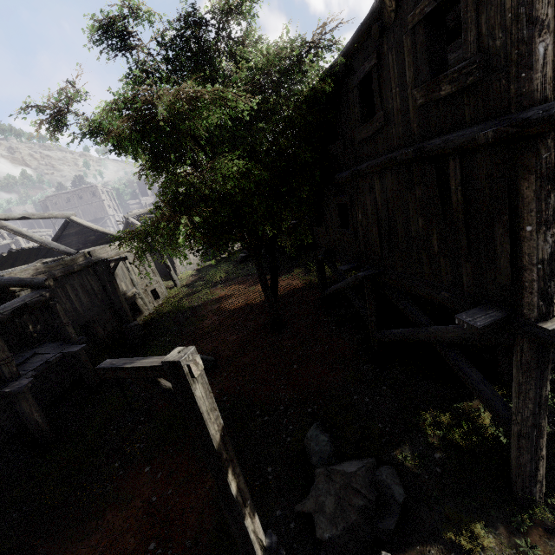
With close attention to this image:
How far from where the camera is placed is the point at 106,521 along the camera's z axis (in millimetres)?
6613

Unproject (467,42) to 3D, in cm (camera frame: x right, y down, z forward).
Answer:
(266, -328, 388)

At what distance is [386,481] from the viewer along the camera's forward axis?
17.5ft

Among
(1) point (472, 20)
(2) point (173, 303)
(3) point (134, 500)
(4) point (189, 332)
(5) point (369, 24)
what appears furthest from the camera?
(2) point (173, 303)

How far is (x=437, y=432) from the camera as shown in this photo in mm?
6484

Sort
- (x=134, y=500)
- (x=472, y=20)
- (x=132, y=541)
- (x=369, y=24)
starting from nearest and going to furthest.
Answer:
(x=472, y=20), (x=369, y=24), (x=132, y=541), (x=134, y=500)

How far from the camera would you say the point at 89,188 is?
168 ft

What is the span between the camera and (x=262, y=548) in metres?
4.29

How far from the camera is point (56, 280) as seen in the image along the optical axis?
43.8 feet

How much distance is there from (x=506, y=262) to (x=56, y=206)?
214ft

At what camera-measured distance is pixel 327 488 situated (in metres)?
5.76

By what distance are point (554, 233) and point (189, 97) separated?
21.7 feet

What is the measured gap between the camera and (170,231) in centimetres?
622

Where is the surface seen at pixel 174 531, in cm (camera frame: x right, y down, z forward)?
(-225, 554, 606)

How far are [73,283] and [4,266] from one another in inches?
353

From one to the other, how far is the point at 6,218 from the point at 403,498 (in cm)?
2235

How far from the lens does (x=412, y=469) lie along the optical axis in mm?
5895

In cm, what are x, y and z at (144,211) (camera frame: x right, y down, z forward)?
(-1323, -659, 2758)

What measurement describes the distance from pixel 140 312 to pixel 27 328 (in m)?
6.81

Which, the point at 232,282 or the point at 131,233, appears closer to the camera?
the point at 131,233

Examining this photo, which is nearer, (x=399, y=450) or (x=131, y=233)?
(x=399, y=450)

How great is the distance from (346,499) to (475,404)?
4.09 metres

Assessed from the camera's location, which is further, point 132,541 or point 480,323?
point 132,541
